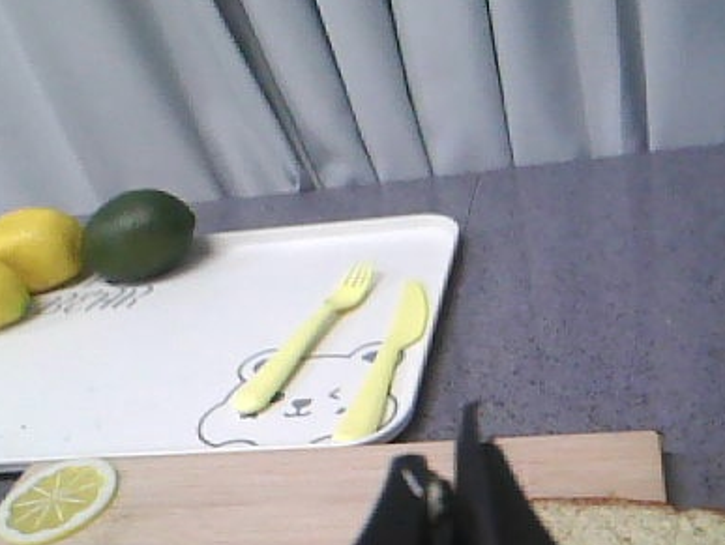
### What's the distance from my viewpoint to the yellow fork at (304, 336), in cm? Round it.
58

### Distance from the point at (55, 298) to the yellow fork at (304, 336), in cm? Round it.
24

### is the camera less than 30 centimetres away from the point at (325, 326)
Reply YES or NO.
NO

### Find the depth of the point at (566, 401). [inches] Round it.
19

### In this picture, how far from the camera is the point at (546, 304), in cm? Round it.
57

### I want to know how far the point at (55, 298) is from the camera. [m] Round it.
0.72

